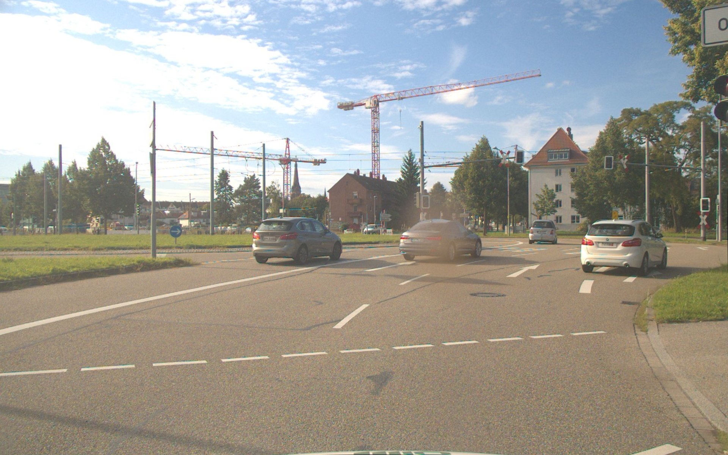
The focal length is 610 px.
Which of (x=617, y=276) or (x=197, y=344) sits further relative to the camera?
(x=617, y=276)

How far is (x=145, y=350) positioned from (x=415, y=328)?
3686 mm

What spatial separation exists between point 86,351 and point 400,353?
3.60 meters

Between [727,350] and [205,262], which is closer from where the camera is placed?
[727,350]

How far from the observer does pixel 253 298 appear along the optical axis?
12.1 meters

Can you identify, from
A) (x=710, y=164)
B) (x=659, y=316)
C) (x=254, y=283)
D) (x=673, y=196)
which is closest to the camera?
(x=659, y=316)

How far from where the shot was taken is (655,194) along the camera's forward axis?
61.5m

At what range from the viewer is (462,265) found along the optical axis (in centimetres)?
2023

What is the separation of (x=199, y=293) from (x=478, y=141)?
2720 inches

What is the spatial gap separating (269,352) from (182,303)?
4485 millimetres

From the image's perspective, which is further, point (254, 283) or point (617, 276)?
point (617, 276)

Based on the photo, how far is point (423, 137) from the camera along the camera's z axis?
4746 cm

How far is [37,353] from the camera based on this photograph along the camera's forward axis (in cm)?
686

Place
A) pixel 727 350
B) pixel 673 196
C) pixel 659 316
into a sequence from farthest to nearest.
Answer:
1. pixel 673 196
2. pixel 659 316
3. pixel 727 350

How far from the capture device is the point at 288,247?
20.2m

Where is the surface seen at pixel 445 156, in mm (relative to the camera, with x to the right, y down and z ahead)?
(5842, -4975, 47329)

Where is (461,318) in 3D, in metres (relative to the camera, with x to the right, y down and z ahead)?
(1.45, 1.43, 9.72)

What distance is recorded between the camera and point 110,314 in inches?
384

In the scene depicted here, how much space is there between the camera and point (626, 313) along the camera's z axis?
34.5ft

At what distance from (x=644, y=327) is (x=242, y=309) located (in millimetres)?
6465

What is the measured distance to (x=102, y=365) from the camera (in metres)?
6.56

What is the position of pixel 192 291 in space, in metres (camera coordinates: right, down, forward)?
(-3.81, 1.38, 13.15)

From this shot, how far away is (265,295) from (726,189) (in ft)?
226
